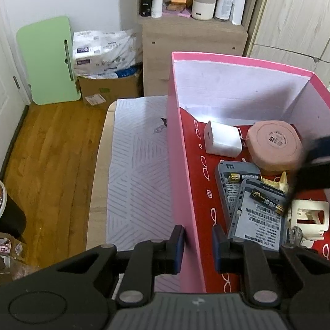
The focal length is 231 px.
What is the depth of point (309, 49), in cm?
88.2
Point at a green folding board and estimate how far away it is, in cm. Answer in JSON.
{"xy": [48, 61], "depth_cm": 106.3}
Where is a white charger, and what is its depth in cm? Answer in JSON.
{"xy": [222, 138], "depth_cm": 27.9}
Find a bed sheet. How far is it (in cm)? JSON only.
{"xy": [136, 171], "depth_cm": 27.7}
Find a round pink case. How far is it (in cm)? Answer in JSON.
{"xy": [274, 146], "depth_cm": 28.2}
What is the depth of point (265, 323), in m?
0.05
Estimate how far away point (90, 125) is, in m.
1.22
